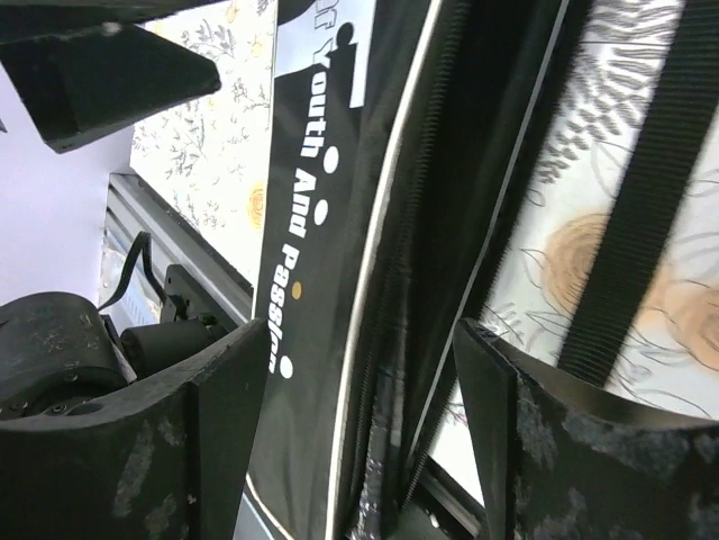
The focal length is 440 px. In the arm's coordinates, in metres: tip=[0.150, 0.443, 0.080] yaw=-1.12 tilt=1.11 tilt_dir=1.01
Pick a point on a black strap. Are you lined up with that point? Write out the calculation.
Black strap: at (682, 107)
Spot straight below the gripper: (463, 318)
Gap right in the image: about 0.080 m
Gap up in the image: about 0.070 m
Image right, in the arm's axes = (cos(yaw), sin(yaw)) = (cos(-1.12), sin(-1.12)) = (0.436, -0.900)
Image up, in the arm's axes = (-sin(yaw), cos(yaw)) = (0.900, 0.436)
Move = gap right * image right + gap up * image up = 0.080 * (0.436, -0.900) + 0.070 * (0.900, 0.436) = (0.098, -0.041) m
Goal = tip + move = (0.150, 0.443) + (0.098, -0.041) = (0.248, 0.402) m
Distance to move = sqrt(0.098^2 + (-0.041)^2) = 0.106 m
Lined up (within 0.02 m)? 0.106 >= 0.02, so no
